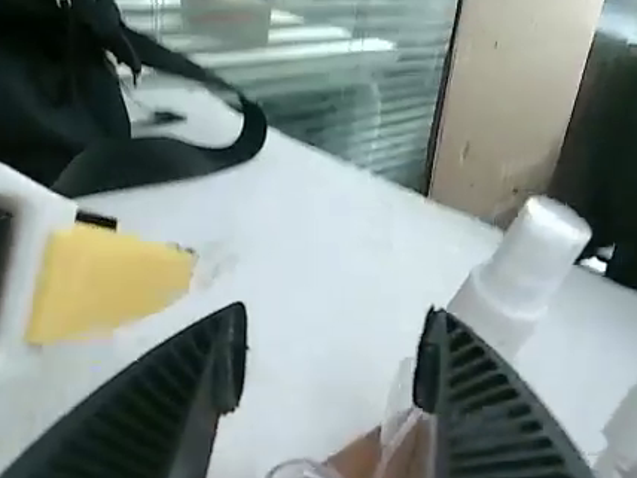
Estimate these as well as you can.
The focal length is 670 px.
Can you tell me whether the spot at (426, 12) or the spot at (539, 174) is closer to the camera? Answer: spot at (426, 12)
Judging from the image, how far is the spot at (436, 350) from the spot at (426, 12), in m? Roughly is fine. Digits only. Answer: 1.05
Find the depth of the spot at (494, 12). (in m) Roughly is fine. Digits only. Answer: 1.09
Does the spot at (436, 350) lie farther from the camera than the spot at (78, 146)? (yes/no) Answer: no
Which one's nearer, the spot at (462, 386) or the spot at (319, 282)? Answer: spot at (462, 386)
